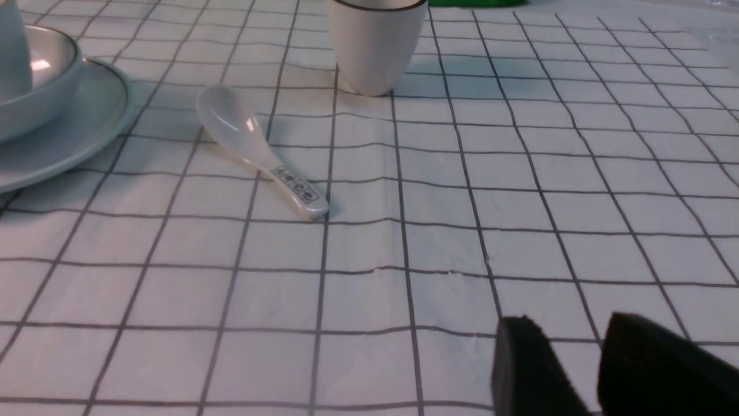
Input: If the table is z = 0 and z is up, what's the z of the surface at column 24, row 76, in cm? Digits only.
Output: 5
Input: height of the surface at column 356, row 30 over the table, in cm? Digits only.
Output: 6
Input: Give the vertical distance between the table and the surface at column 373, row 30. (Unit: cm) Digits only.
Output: 6
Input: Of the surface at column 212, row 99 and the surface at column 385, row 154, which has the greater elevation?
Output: surface at column 212, row 99
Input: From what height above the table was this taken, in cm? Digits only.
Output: 23
